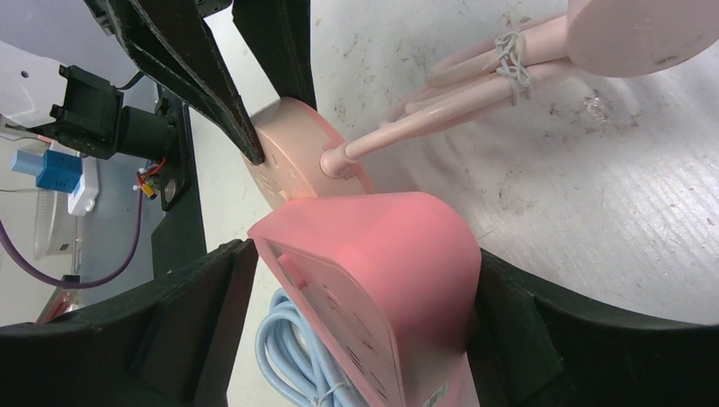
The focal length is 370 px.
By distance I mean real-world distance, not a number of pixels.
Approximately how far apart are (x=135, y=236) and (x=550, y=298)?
59.1 cm

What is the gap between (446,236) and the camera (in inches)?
3.96

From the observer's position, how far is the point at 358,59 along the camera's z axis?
28.3 centimetres

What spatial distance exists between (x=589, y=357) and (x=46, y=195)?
1.351m

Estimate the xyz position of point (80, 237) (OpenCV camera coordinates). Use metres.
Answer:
(-0.633, 0.080, 0.832)

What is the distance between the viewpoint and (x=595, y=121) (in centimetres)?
16.6

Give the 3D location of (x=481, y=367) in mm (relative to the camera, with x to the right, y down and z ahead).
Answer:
(38, 51, 113)

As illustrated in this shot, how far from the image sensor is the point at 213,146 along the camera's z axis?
43.2cm

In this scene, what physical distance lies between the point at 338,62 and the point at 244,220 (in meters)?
0.172

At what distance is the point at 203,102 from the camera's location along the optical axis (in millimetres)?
181

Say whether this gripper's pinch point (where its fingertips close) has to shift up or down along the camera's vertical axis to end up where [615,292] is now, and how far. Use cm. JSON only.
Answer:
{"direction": "down", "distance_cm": 1.9}

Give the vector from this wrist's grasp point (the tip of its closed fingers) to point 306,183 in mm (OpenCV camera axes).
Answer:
(-20, -27, 18)

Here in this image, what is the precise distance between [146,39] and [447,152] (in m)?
0.162

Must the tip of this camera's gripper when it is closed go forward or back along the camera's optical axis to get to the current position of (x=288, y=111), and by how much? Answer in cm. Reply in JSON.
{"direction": "forward", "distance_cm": 3.0}

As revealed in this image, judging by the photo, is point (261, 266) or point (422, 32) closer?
point (422, 32)

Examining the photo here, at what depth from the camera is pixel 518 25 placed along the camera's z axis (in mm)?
199

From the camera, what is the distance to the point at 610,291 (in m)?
0.153

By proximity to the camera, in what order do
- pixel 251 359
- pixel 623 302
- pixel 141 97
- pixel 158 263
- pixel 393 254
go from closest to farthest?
pixel 393 254
pixel 623 302
pixel 251 359
pixel 158 263
pixel 141 97

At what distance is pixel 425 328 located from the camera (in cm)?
9.8

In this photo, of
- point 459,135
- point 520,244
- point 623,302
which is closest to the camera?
point 623,302

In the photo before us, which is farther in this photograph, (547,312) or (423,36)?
(423,36)

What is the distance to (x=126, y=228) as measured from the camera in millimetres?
611

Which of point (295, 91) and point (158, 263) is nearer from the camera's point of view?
point (295, 91)

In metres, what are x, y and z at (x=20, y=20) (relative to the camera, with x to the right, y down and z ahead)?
(-0.543, -0.294, 0.589)

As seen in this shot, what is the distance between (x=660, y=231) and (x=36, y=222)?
1396 mm

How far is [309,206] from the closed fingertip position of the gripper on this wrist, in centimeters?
2.4

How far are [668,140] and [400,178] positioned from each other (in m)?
0.133
